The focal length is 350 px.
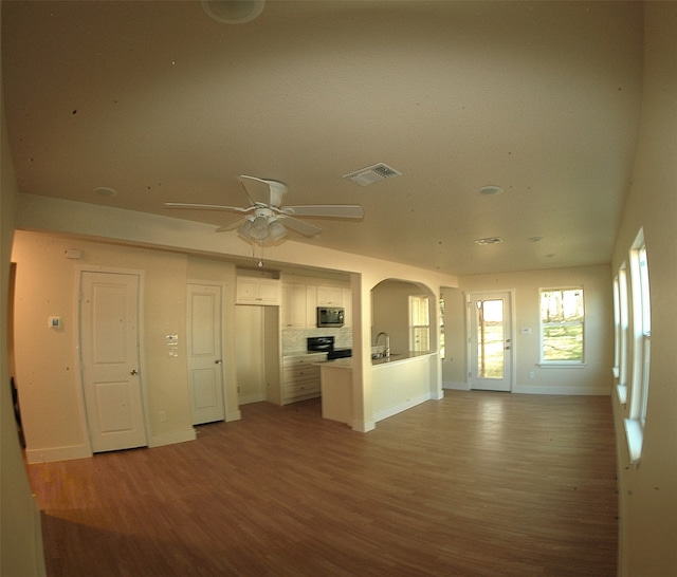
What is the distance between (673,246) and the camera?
1.11 meters

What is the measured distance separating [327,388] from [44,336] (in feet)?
12.3

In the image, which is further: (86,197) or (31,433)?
(31,433)

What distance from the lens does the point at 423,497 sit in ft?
10.0

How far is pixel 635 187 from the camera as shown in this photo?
80.1 inches

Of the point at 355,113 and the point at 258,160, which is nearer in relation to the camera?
the point at 355,113

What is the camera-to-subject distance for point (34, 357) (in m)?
3.73

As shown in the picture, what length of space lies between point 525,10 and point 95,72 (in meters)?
1.57

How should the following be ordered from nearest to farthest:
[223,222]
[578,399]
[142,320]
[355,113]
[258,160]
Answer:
[355,113], [258,160], [223,222], [142,320], [578,399]

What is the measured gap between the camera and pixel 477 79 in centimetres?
141

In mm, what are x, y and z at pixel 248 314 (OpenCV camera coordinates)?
(-1817, 521, 6977)

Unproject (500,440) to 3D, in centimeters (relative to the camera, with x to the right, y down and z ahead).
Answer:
(210, 197, 450)

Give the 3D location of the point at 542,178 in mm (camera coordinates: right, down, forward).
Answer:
(1442, -783, 2459)

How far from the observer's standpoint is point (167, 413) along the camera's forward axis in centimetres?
448

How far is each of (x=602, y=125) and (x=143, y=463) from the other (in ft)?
16.2

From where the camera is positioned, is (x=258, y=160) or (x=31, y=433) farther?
(x=31, y=433)

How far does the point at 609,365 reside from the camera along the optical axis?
266 inches

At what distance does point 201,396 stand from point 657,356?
5.38 metres

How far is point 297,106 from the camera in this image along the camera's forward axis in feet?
5.23

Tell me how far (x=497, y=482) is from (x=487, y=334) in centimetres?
500

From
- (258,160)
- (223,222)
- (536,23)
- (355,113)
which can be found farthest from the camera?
(223,222)

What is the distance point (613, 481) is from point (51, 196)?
5.48 meters

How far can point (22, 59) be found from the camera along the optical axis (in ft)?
4.24
